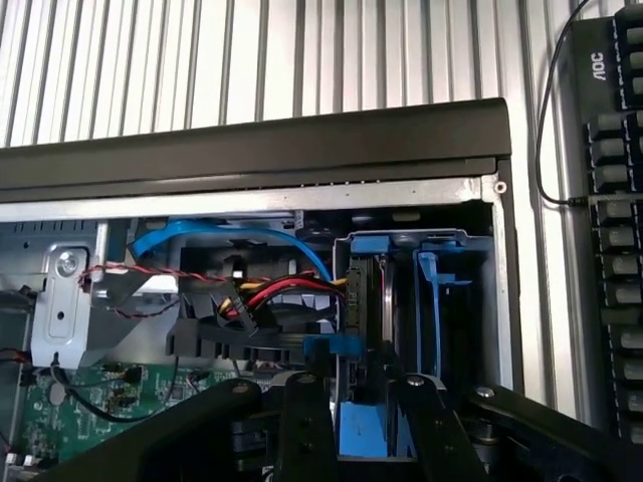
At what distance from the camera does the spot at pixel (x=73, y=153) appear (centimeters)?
21.3 centimeters
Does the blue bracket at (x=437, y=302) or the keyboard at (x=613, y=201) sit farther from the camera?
The keyboard
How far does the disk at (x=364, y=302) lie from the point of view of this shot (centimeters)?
18.1 centimeters
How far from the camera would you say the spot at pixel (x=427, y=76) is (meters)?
0.361 meters
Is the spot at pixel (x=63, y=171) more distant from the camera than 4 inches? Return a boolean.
True
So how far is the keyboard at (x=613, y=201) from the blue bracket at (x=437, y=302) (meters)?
0.175 meters
